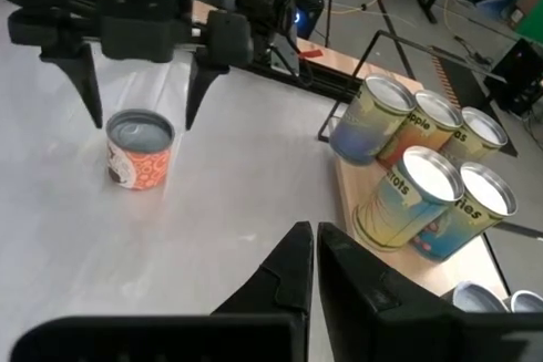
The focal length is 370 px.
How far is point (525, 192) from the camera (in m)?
2.37
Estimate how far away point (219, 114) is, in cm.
51.2
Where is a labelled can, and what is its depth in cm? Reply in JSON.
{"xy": [381, 105], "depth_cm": 40.7}
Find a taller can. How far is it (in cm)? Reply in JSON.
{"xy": [433, 122], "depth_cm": 42.3}
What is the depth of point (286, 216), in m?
0.43
